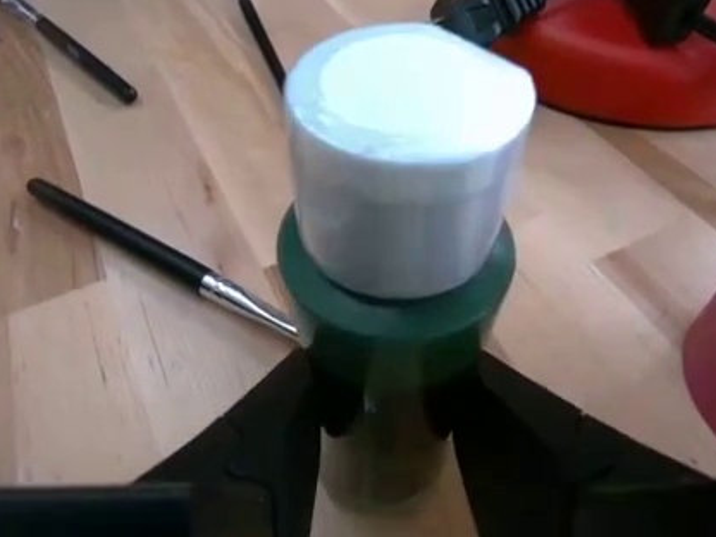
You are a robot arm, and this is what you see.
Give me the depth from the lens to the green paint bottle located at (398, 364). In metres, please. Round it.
0.07 meters
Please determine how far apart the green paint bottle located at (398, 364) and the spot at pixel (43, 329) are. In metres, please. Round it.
0.13 meters
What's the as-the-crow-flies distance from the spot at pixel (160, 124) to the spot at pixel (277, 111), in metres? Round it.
0.05 meters
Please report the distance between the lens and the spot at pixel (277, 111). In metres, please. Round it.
0.22 meters
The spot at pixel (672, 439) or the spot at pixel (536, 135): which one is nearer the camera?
the spot at pixel (672, 439)
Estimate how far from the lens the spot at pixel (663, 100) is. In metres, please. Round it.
0.20 meters
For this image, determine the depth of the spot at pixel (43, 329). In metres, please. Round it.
0.16 meters
